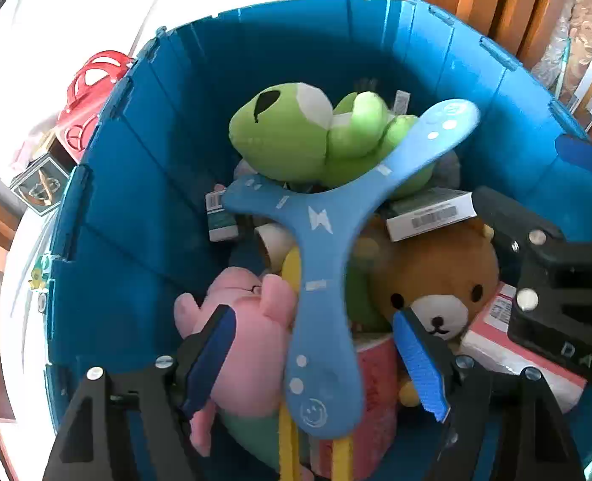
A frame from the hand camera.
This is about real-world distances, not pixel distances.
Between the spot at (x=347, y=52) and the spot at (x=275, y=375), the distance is 43.5 cm.
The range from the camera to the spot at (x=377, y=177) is 18.4 cm.
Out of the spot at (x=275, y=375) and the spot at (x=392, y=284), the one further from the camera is the spot at (x=392, y=284).
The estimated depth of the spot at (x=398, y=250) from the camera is 20.2 cm.
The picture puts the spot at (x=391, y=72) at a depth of 35.1 cm.
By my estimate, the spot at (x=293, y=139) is 21.2 cm from the camera.
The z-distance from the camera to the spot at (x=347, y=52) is 32.7 cm.
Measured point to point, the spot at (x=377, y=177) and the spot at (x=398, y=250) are 6.3 cm apart.
